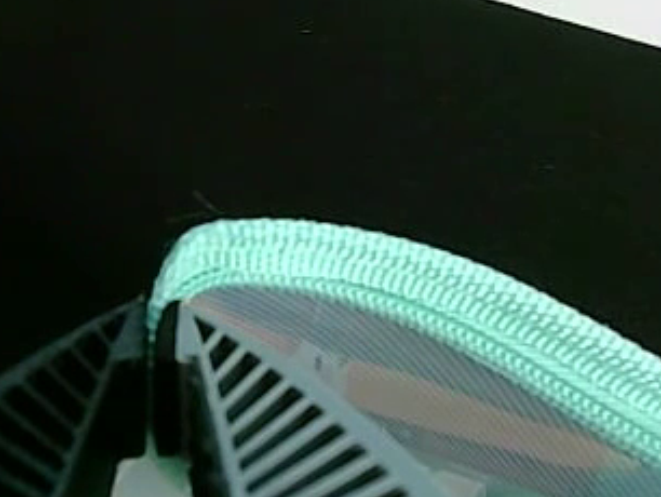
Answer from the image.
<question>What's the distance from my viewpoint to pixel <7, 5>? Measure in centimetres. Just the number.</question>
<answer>26.3</answer>
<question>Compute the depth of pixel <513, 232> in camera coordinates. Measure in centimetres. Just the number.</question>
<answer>28.7</answer>
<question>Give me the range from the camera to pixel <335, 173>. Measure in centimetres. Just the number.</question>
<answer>27.8</answer>
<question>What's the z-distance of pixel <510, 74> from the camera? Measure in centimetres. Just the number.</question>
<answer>29.4</answer>
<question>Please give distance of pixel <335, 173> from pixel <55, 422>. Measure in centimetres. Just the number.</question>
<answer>17.6</answer>
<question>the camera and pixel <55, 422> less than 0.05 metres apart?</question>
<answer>no</answer>
